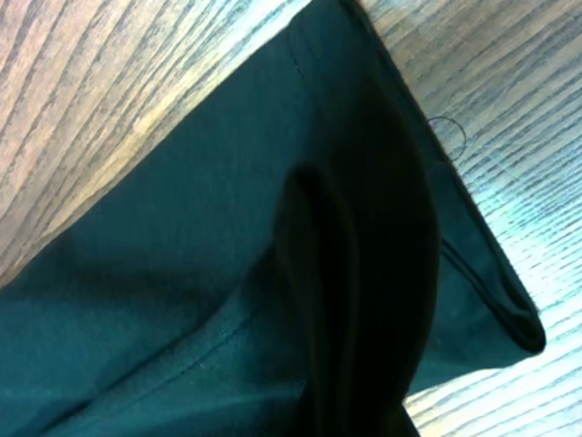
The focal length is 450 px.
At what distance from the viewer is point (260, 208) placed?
185 mm

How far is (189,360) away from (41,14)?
0.159 meters

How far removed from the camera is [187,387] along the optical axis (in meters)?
0.236

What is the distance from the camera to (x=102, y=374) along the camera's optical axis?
0.831ft

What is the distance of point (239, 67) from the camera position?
0.537ft

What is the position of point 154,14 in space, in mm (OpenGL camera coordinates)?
(-47, 71, -163)

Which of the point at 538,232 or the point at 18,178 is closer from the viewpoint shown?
the point at 538,232

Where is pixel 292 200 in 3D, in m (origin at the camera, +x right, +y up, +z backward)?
(0.001, 0.007, -0.174)

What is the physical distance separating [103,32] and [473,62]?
0.429 ft

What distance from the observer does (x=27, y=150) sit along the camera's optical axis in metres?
0.209

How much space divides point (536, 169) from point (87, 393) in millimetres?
255

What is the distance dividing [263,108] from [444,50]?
2.62 inches

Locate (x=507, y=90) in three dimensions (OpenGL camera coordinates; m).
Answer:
(0.071, 0.042, -0.141)

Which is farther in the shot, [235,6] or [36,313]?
[36,313]

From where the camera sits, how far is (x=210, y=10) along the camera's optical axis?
6.17 inches

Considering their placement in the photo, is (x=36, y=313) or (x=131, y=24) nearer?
(x=131, y=24)

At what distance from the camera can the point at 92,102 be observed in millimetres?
188

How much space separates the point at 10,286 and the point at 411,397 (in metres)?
0.217

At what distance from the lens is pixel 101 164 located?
20.2cm

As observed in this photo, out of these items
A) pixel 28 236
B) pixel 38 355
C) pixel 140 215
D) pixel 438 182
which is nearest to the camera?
pixel 438 182

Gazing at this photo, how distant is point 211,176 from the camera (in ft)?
0.612

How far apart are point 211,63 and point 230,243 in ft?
0.242

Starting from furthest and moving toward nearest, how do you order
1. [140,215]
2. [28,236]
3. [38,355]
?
[38,355], [28,236], [140,215]
